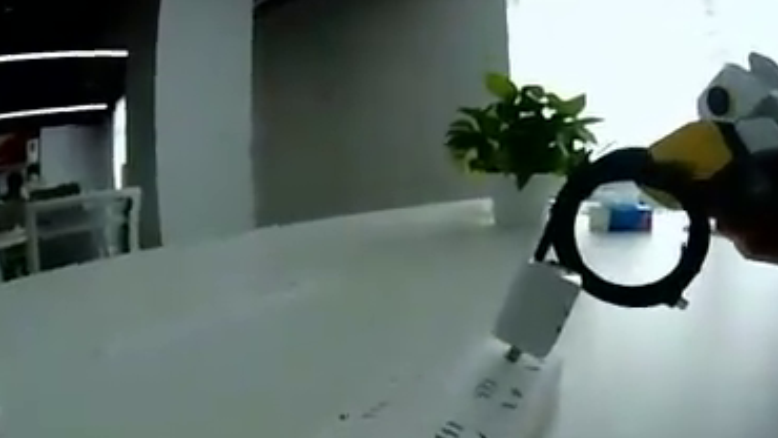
**Question:** If this photo were printed and then turned round through a full circle, which side would the white charger at (535, 304) be on, right or left?
**Answer:** right

**Question:** Sweeping sideways from the photo's centre, which direction gets you to the edge without ever passing the white charger at (535, 304), right or left?
**Answer:** left

